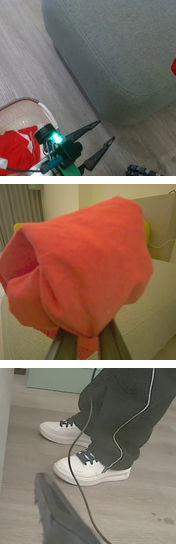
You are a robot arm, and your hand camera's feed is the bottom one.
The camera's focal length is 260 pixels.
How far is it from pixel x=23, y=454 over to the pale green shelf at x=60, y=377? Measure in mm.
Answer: Roughly 756 mm.
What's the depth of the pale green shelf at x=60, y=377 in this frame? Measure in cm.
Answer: I'd say 155.8 cm.
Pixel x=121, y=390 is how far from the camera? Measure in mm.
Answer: Its depth is about 799 mm.
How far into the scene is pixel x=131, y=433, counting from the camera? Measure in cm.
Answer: Maybe 86.9 cm.
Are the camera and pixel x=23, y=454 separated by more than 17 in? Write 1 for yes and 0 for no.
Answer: 1
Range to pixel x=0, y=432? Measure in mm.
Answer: Somewhere near 458 mm.
